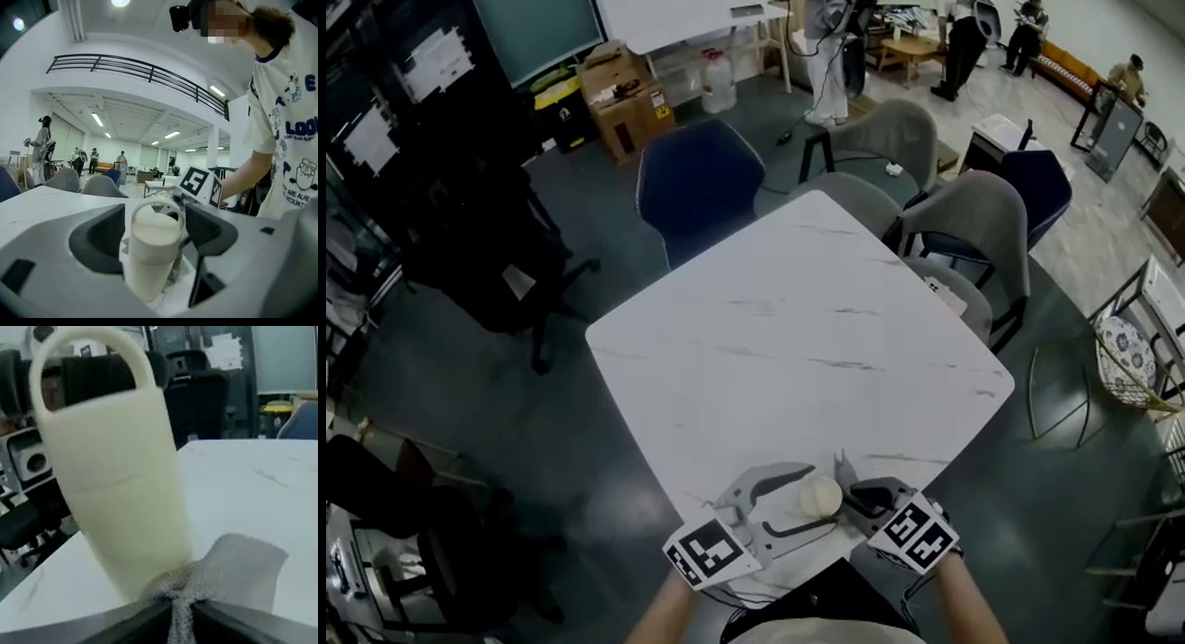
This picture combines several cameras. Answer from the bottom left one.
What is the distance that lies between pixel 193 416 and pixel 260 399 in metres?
2.17

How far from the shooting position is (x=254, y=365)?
2520 mm

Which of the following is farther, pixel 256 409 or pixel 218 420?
pixel 256 409

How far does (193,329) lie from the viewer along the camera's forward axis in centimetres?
267.5

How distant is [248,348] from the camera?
2.43 metres

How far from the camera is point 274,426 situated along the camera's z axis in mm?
2487

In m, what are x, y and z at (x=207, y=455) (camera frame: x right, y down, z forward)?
(0.130, -0.082, 0.538)

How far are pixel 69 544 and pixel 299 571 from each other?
1.047ft

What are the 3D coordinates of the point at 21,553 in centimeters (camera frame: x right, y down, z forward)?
(-117.1, 55.3, 151.5)

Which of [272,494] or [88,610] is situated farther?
[272,494]

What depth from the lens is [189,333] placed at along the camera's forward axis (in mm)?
2733

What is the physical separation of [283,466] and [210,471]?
6.32 inches

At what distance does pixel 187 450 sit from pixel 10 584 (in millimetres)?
1664

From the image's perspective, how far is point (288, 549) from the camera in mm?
197

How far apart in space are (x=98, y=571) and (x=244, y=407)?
3.23 meters

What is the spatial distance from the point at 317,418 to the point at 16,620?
114.5cm

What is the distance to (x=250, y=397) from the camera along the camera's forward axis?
2740 millimetres

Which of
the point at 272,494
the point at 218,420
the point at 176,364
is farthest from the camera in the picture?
the point at 218,420

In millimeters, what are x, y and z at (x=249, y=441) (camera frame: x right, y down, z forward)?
(272, -135, 576)

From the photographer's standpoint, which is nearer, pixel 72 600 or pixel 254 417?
pixel 72 600

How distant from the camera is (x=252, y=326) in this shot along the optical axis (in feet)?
7.48

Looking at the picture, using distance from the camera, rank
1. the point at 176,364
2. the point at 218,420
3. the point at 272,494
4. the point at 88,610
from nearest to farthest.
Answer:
the point at 88,610
the point at 272,494
the point at 176,364
the point at 218,420

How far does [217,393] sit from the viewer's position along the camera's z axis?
3.589 feet
